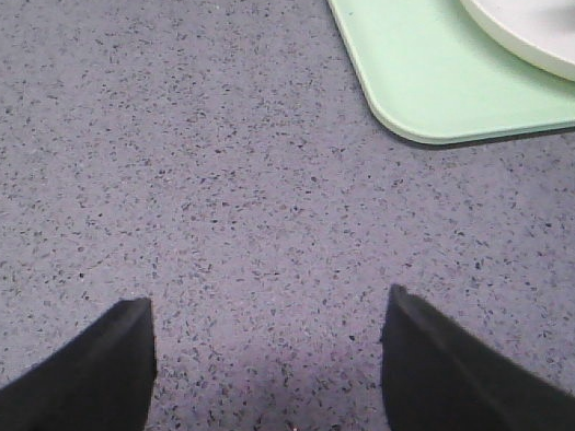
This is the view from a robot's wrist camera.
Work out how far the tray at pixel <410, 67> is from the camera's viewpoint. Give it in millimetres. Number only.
327

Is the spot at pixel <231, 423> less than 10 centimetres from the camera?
no

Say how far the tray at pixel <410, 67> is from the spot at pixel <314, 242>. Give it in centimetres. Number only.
14

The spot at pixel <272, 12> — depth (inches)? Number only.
14

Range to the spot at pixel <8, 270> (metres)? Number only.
0.24

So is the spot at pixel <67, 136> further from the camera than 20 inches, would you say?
no

